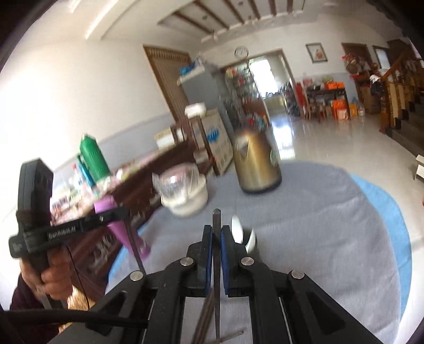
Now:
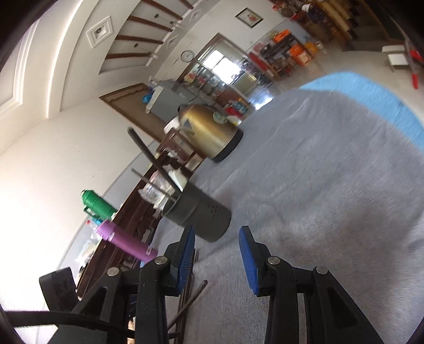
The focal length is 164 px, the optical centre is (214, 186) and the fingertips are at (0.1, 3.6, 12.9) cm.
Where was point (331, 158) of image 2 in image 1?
[356, 270]
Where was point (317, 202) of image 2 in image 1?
[338, 299]
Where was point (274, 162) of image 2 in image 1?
[314, 243]
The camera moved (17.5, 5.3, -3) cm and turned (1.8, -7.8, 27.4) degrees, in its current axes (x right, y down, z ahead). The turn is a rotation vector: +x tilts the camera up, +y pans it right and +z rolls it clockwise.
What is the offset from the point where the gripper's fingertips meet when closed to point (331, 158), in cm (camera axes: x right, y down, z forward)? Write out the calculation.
Match in image 1: (356, 270)
Lens distortion: too large to triangulate
Depth by eye ≈ 16.6 cm
Right of the camera ≈ 14.9 cm
Down from the camera ≈ -3.6 cm
Offset = (right, down, depth) - fingertips = (14.9, -3.6, 16.6) - (0.1, 3.6, 12.9) = (14.8, -7.2, 3.7) cm
Between the fingers? no
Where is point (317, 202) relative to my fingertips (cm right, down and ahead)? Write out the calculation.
Match in image 1: (338, 299)
Lens distortion: too large to triangulate
Depth by eye ≈ 15.3 cm
Right of the camera ≈ 11.4 cm
Down from the camera ≈ 1.8 cm
Offset = (right, down, depth) - fingertips = (11.4, 1.8, 15.3) - (0.1, 3.6, 12.9) = (11.3, -1.8, 2.4) cm
Between the fingers? no
